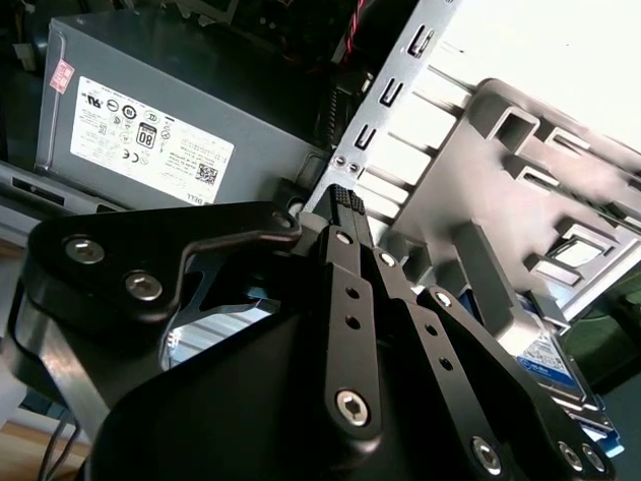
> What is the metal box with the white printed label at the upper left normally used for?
Supplying power to a computer
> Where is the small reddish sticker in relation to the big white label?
The reddish sticker is next to the white label, on its upper left side.
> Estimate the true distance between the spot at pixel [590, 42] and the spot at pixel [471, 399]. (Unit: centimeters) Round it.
34
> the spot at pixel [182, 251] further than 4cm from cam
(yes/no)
yes
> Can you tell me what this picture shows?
A black robotic gripper reaches into an open desktop computer case with grey metal and plastic parts inside.
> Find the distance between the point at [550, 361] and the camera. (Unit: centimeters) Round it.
35
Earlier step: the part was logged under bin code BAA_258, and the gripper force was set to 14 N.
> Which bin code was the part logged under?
BAA_258
